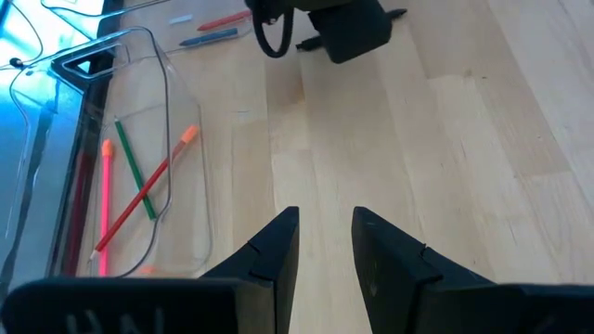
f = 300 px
The red pencil @ (190, 133) lies roughly 12.0 in from the fingertips.
Measured sideways from the fingers, the position of the green pencil @ (136, 174) is 8.3 in left.
